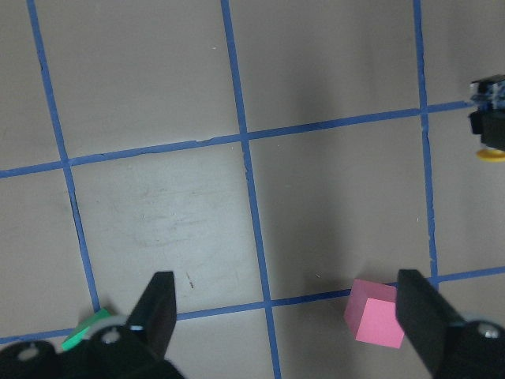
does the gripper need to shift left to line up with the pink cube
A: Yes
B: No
B
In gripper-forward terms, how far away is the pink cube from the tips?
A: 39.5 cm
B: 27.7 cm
B
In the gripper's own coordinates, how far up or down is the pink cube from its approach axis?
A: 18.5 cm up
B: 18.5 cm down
B
